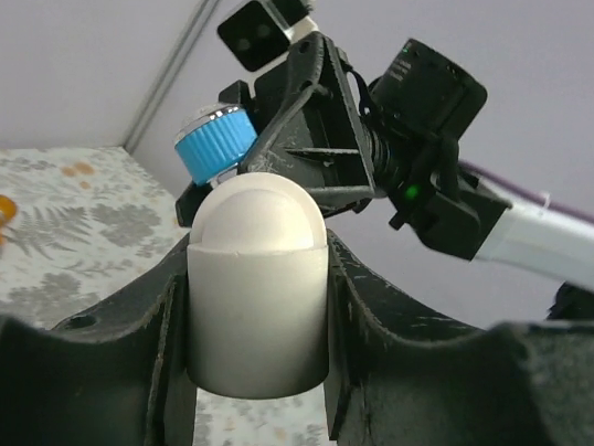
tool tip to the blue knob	2.3 inches
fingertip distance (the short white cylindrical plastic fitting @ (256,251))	1.8 inches
